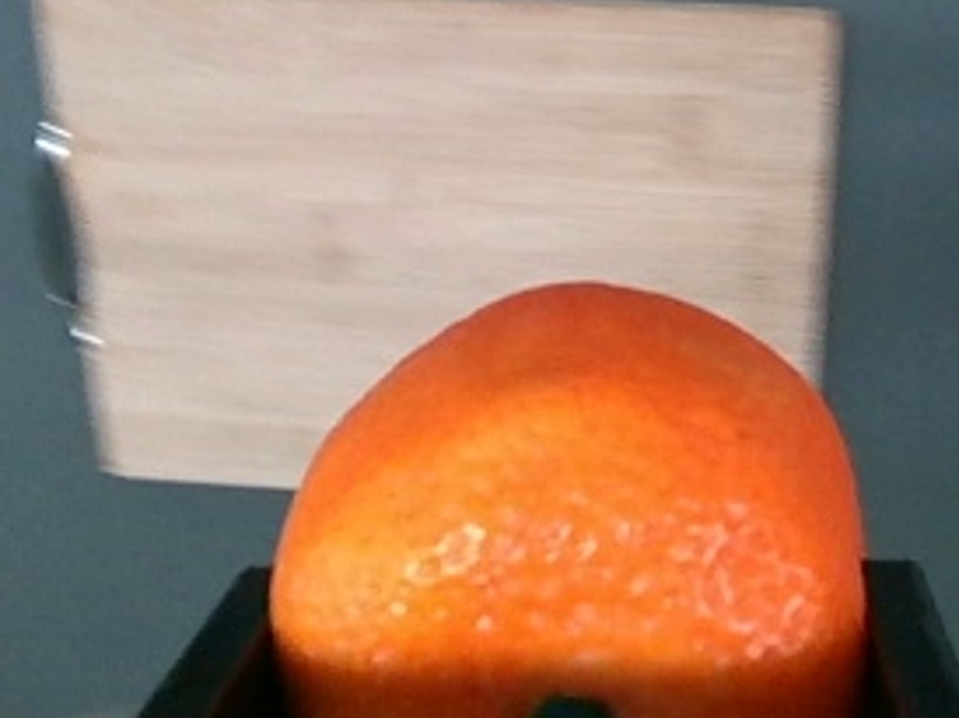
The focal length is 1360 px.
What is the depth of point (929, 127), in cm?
57.1
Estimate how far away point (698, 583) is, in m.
0.131
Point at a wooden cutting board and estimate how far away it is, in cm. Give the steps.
Location: (313, 173)
Edges: (74, 230), (826, 254)
Size in pixels = sqrt((826 - 74)**2 + (254 - 230)**2) = 752 px
Real size ~ 33.3 cm
Depth = focal length * real size / size in pixels = 1360 * 33.3 / 752 = 60.2 cm
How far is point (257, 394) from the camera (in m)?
0.626
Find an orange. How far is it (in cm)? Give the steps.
Location: (568, 618)
Edges: (271, 611), (862, 611)
Size in pixels = 862 - 271 = 591 px
Real size ~ 6.1 cm
Depth = focal length * real size / size in pixels = 1360 * 6.1 / 591 = 14.0 cm
